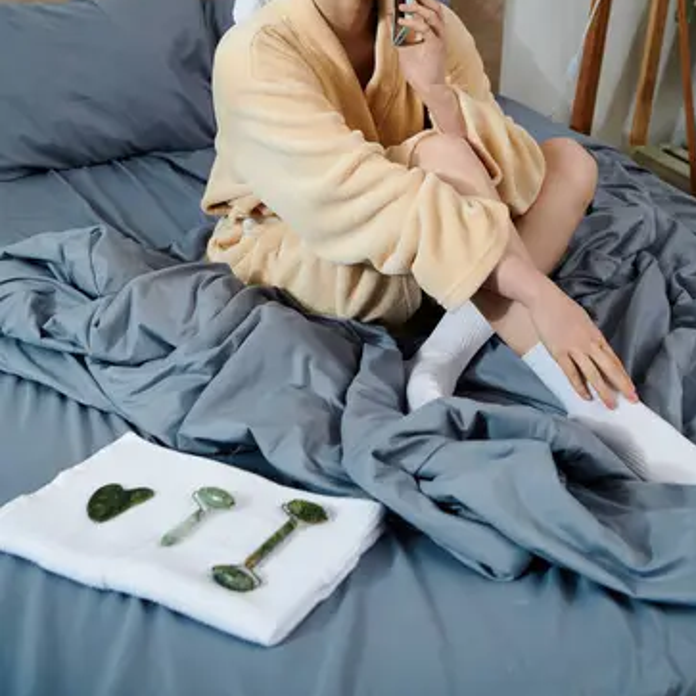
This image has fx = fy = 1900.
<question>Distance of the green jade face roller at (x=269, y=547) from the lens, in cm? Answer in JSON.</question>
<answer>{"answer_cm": 245.0}</answer>
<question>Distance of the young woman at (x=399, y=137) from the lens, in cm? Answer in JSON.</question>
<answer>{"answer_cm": 319.3}</answer>
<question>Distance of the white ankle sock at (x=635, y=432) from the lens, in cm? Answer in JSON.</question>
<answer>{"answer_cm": 268.3}</answer>
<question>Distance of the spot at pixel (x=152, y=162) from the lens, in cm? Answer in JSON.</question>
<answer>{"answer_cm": 390.5}</answer>
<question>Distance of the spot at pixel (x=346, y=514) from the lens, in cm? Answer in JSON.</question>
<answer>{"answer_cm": 251.8}</answer>
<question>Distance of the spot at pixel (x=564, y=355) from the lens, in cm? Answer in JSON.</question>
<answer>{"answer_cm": 273.8}</answer>
